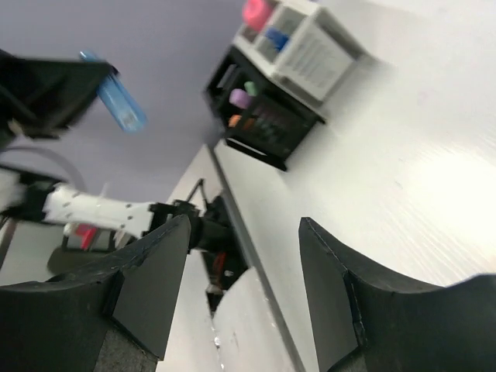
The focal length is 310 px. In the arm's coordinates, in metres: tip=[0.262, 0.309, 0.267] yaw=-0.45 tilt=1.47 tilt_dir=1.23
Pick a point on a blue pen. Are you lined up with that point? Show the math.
Blue pen: pixel (128, 114)
Where the gripper would land if lowered vertically: (444, 292)
Error right in the image ≈ -0.134 m
Error up in the image ≈ 0.147 m
Image right, in the arm's axes = (cos(yaw), sin(yaw)) = (cos(-0.45), sin(-0.45)) = (0.900, -0.435)
Image up, in the arm's axes = (-sin(yaw), cos(yaw)) = (0.435, 0.900)
Move = error right × image right + error up × image up = -0.134 × (0.900, -0.435) + 0.147 × (0.435, 0.900) = (-0.057, 0.191) m
Target = tip + move = (0.262, 0.309) + (-0.057, 0.191) = (0.205, 0.500) m
Distance to move = √((-0.057)² + 0.191²) = 0.199 m
Lined up (within 0.02 m)? 0.199 ≥ 0.02, so no
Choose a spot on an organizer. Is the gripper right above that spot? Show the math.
Organizer: pixel (276, 122)
Where the gripper would land if lowered vertically: (444, 292)
Error right in the image ≈ -0.136 m
Error up in the image ≈ 0.263 m
Image right, in the arm's axes = (cos(yaw), sin(yaw)) = (cos(-0.45), sin(-0.45)) = (0.900, -0.435)
Image up, in the arm's axes = (-sin(yaw), cos(yaw)) = (0.435, 0.900)
Move = error right × image right + error up × image up = -0.136 × (0.900, -0.435) + 0.263 × (0.435, 0.900) = (-0.008, 0.296) m
Target = tip + move = (0.262, 0.309) + (-0.008, 0.296) = (0.254, 0.605) m
Distance to move = √((-0.008)² + 0.296²) = 0.296 m
Lined up (within 0.02 m)? 0.296 ≥ 0.02, so no
